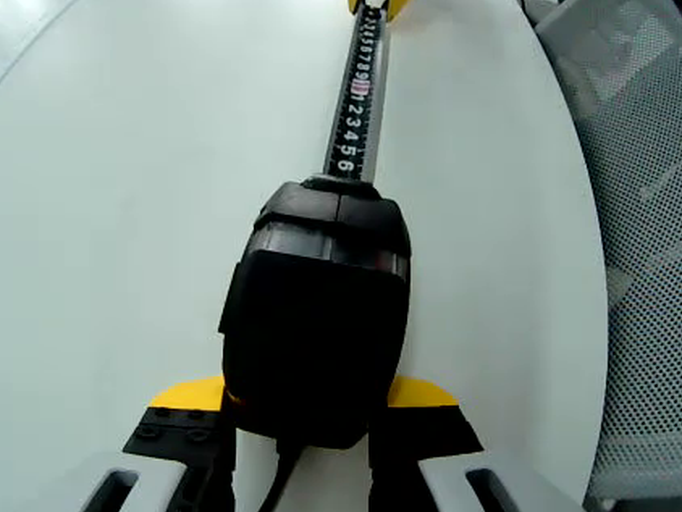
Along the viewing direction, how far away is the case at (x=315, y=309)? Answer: Around 6.9 centimetres.
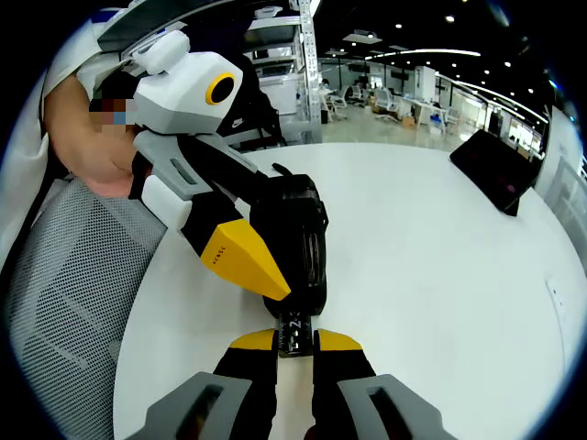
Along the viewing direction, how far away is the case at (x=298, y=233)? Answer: Around 11.8 centimetres.
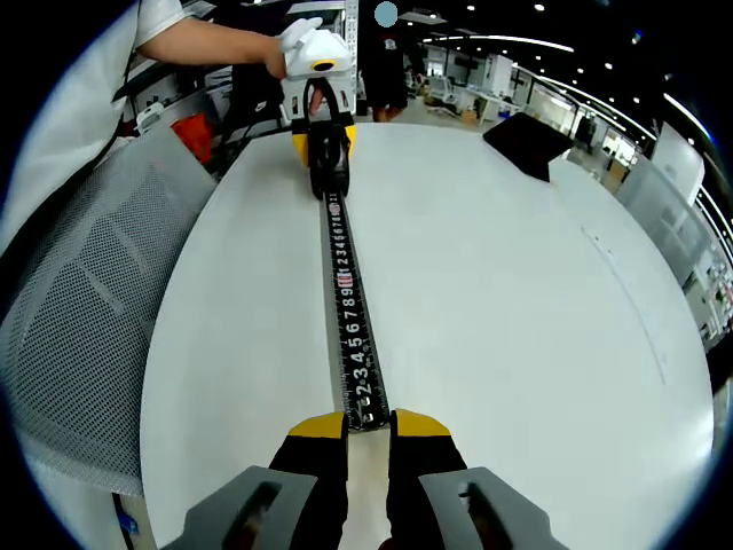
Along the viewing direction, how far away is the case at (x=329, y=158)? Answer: Around 23.0 centimetres.
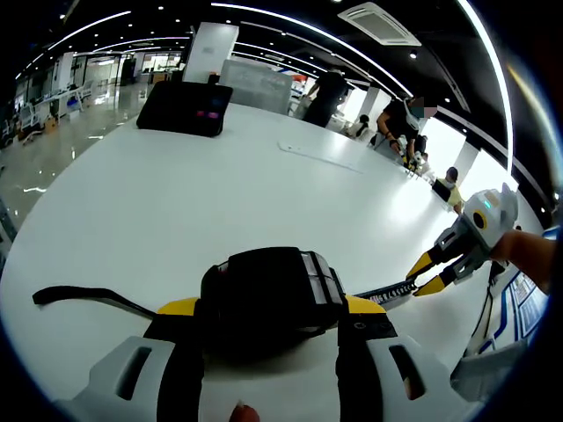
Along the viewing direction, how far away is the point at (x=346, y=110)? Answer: Around 508.1 centimetres.
